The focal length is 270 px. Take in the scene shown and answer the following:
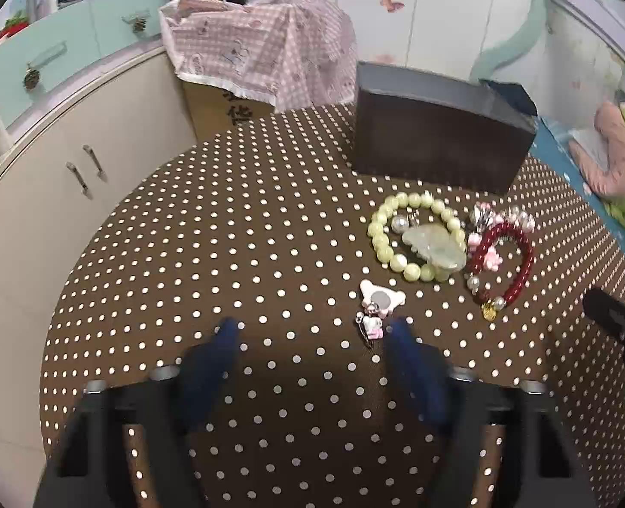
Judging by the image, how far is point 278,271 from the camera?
14.7cm

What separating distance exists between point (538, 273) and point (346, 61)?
121.1 centimetres

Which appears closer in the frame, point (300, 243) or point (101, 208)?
point (300, 243)

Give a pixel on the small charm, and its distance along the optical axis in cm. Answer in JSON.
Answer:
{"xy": [379, 304], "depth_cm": 12.7}

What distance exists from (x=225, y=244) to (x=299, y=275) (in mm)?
51

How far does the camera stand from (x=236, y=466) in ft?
0.280

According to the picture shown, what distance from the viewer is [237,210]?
0.175m

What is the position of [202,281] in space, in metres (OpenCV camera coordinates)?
(-0.063, 0.016, 0.142)

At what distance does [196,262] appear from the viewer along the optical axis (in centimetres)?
15.0

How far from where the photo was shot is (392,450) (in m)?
0.090

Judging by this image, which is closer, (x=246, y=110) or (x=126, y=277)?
(x=126, y=277)

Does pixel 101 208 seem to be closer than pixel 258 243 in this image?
No

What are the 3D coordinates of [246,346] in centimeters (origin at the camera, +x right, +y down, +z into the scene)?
(-3.2, 4.5, 12.1)

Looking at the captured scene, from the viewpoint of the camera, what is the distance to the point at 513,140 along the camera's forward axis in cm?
14.1

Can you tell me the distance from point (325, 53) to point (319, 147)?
81.4cm

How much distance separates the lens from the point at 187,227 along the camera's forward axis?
16.7 centimetres

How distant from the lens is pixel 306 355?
118 millimetres

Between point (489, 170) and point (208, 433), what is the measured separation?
0.250 m
